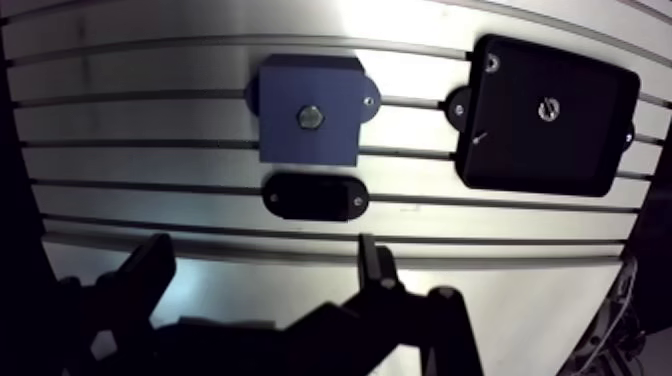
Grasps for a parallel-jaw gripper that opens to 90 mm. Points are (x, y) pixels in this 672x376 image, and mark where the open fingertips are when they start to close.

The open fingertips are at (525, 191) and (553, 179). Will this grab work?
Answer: No

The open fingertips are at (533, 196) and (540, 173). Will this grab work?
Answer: Yes

